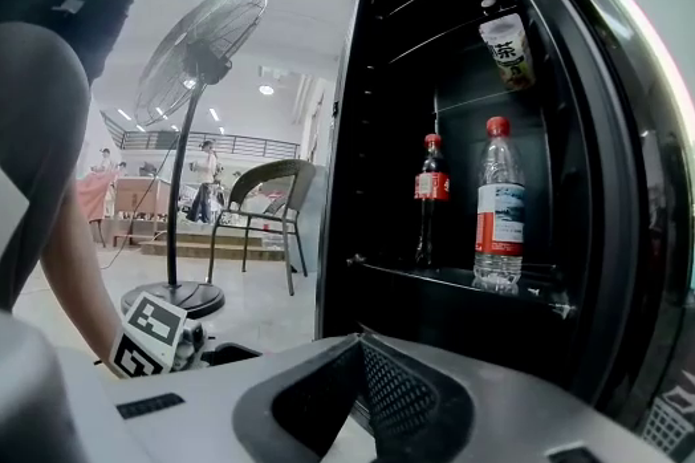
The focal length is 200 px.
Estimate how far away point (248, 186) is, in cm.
83.2
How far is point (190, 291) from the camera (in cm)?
63.6
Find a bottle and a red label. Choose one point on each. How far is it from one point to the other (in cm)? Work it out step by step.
Bottle: pixel (498, 264), depth: about 22.8 cm
Red label: pixel (430, 186), depth: about 33.0 cm
Difference in the image plane: about 13.8 cm
Depth difference = 33.0 - 22.8 = 10.2 cm
Total distance = sqrt(difference in the image plane^2 + depth difference^2) = sqrt(13.8^2 + 10.2^2) = 17.2 cm
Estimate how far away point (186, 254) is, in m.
1.45
